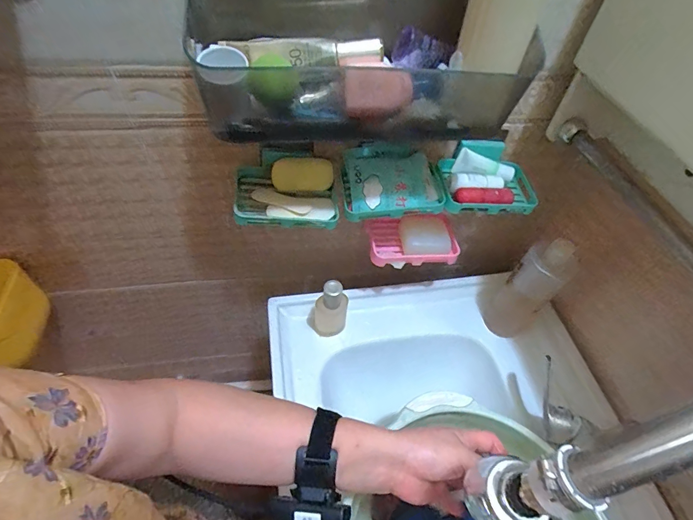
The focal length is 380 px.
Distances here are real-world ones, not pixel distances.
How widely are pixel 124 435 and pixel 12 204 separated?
404 mm

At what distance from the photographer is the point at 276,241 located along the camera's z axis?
643 millimetres

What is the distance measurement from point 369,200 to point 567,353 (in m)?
0.412

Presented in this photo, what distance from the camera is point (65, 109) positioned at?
1.369 feet

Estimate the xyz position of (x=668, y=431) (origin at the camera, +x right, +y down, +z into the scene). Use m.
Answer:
(0.157, 0.083, 0.186)

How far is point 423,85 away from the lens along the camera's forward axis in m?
0.340

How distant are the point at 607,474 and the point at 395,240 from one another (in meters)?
0.410

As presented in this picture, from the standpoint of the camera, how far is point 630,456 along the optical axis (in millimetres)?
192

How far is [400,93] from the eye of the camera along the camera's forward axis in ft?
1.117

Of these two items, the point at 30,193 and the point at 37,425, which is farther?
the point at 30,193

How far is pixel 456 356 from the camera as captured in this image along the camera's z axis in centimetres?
62.8

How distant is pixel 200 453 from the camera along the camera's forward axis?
1.064 ft

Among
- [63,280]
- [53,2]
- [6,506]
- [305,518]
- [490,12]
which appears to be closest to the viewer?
[6,506]

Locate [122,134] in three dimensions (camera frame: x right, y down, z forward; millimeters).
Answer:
(-263, -147, 447)

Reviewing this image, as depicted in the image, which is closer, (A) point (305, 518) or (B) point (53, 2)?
(A) point (305, 518)

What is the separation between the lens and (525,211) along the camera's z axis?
506 mm

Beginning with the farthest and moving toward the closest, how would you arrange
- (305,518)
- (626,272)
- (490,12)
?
(626,272), (305,518), (490,12)

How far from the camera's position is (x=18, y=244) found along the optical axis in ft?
1.823

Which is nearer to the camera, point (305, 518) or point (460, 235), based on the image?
point (305, 518)

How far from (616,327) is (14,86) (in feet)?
2.574

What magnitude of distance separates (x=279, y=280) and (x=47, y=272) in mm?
367

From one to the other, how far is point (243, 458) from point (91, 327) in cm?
56.1

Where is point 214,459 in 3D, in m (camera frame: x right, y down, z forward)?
(-0.113, 0.171, 0.328)
